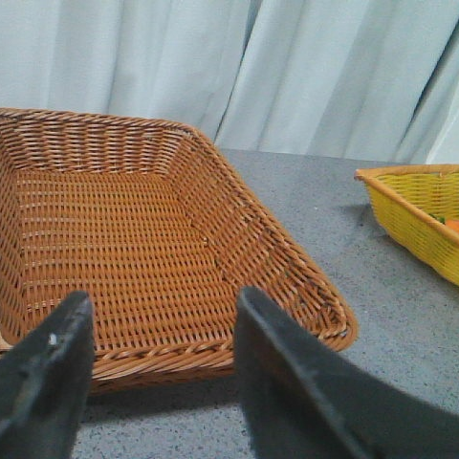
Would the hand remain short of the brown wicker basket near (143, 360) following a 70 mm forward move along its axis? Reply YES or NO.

YES

